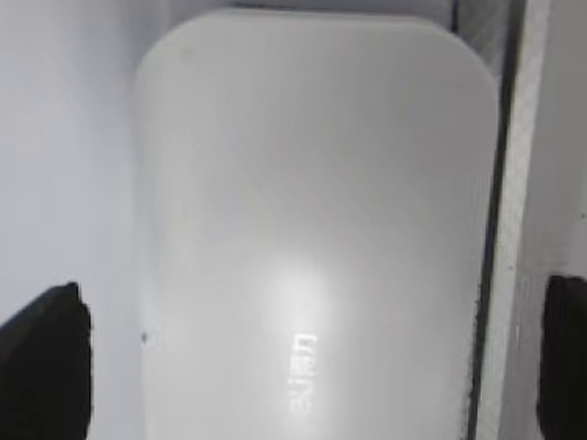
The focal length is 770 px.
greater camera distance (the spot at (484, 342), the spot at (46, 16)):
The spot at (484, 342).
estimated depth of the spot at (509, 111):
16.5 cm.
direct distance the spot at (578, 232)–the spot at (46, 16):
12.8 cm.
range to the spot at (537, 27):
15.6 cm.
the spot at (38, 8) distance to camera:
16.1 cm.
